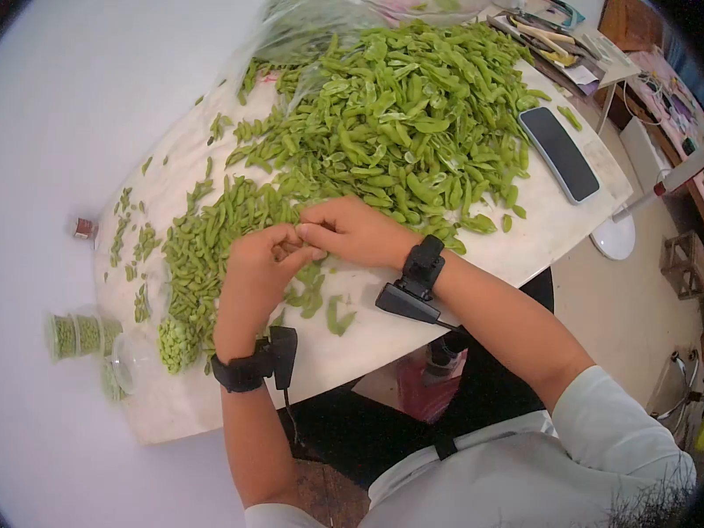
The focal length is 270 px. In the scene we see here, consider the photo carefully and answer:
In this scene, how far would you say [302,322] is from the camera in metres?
0.348

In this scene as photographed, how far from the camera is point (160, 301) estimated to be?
0.421 m

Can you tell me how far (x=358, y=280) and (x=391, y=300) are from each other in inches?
2.26

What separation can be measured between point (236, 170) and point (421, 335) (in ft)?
1.304

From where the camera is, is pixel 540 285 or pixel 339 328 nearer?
pixel 339 328

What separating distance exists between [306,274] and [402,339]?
0.152m

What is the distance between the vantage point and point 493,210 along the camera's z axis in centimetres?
31.5

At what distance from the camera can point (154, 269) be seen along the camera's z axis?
44.0 cm

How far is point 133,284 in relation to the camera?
46.5 centimetres

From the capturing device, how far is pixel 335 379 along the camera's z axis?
0.333 meters

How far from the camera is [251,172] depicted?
1.358 ft

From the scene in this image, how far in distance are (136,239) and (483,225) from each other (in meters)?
0.693

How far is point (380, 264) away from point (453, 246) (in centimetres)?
10.9

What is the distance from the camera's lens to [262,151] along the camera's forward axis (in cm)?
41.3

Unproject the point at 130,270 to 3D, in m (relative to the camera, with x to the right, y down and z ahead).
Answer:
(-0.514, 0.009, 0.473)

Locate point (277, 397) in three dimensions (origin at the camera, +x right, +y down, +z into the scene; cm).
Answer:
(-9.0, 16.4, 29.4)

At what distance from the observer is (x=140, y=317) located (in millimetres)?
441

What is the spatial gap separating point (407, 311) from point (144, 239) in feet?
1.843

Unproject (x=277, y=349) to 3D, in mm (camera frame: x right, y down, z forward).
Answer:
(-79, 90, 269)
